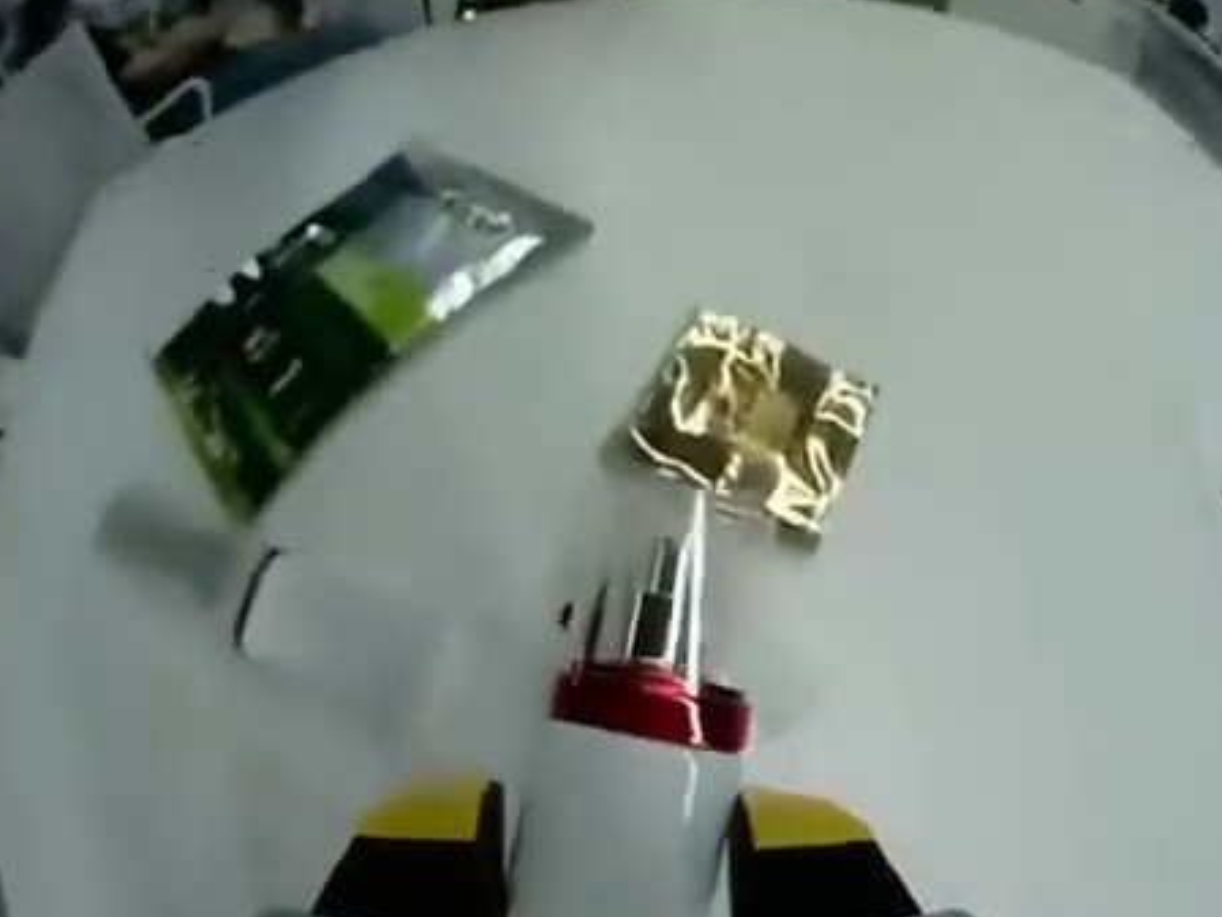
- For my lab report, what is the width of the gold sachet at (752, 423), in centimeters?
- 6.1 centimeters.
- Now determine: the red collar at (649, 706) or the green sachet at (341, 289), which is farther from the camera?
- The green sachet.
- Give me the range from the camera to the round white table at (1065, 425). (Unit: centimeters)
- 16.0 centimeters.
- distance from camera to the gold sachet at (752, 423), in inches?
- 6.3 inches.
